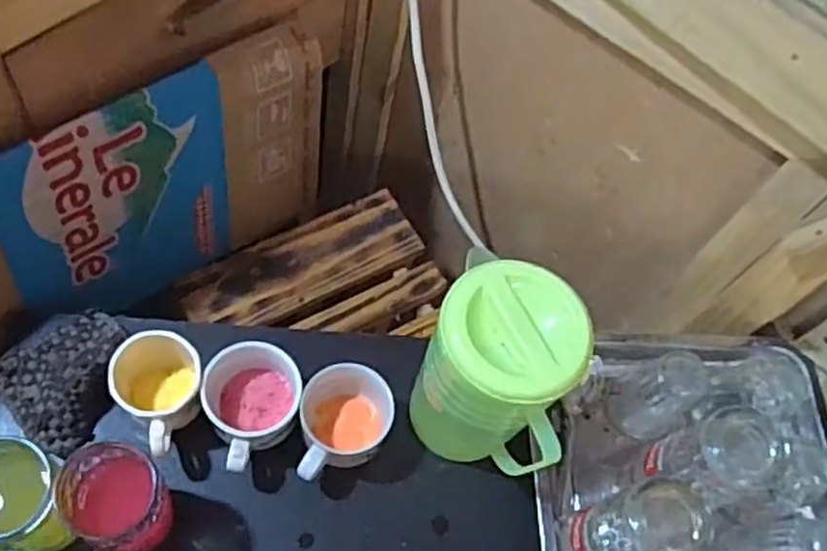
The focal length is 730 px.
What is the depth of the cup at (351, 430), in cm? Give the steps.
Endpoints: (345, 363), (345, 468)
True size ~ 9.5 cm
Size in pixels = 468 - 363 = 105 px
Depth = focal length * true size / size in pixels = 730 * 9.5 / 105 = 66.0 cm
